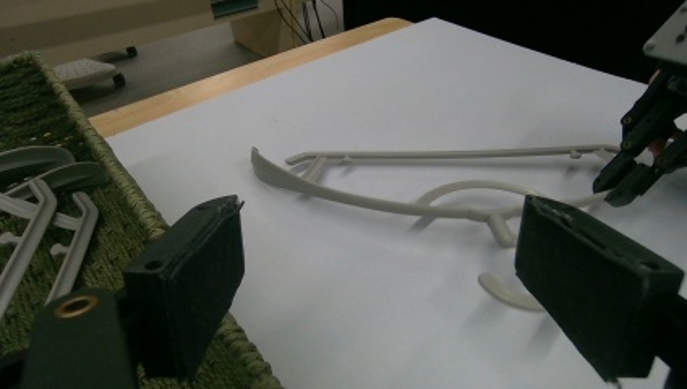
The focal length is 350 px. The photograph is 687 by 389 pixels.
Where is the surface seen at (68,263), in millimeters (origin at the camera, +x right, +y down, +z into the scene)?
(-193, 48, 245)

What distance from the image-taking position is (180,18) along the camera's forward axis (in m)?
1.327

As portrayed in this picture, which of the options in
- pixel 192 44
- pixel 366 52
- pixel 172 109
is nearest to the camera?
pixel 172 109

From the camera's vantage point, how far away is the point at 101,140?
0.188 metres

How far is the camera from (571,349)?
0.229m

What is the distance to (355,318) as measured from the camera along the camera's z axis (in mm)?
241

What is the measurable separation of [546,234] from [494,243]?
0.220 m

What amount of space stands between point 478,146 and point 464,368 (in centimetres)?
24.3

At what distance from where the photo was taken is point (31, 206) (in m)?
0.257

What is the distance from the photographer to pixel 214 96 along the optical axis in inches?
18.81

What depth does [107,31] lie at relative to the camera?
1181mm

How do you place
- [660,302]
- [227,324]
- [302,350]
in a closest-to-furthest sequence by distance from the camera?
1. [660,302]
2. [227,324]
3. [302,350]

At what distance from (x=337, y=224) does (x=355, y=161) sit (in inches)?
3.46

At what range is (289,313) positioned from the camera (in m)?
0.242

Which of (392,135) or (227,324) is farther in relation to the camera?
(392,135)

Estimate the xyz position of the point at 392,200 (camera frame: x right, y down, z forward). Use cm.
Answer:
(4.5, 0.5, 32.4)

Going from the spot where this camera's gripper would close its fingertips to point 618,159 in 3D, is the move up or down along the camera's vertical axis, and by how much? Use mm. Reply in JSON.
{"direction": "up", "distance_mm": 38}

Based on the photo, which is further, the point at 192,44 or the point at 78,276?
the point at 192,44

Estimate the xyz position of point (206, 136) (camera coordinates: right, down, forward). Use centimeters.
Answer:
(-15.2, -6.4, 38.7)

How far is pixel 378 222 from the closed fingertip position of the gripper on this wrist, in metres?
0.193

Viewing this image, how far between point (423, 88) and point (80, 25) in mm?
1222

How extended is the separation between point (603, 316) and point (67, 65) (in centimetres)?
206.7

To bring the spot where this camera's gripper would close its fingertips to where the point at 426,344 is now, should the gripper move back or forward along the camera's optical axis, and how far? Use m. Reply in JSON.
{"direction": "forward", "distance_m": 0.115}

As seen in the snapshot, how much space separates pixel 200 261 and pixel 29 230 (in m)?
0.250

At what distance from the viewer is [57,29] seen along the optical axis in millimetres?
1088

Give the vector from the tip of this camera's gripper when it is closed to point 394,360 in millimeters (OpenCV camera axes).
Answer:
(22, 97, 107)

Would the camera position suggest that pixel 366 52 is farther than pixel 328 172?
Yes
